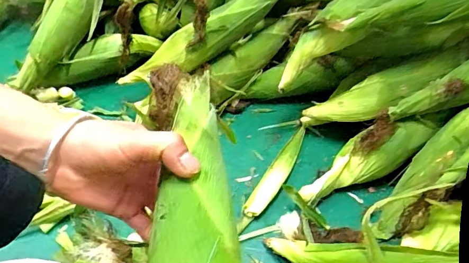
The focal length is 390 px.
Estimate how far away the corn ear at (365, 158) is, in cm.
54.7
